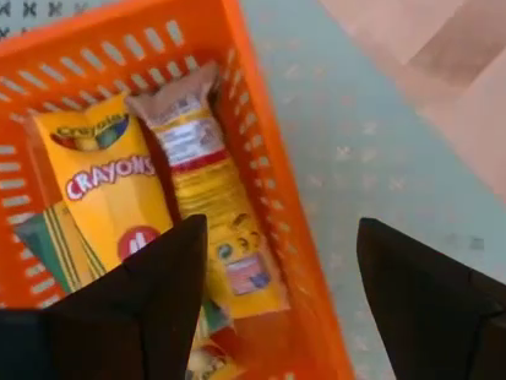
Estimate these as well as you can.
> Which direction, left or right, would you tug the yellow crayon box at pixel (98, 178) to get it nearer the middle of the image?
right
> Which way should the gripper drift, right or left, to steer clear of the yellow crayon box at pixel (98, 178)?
right
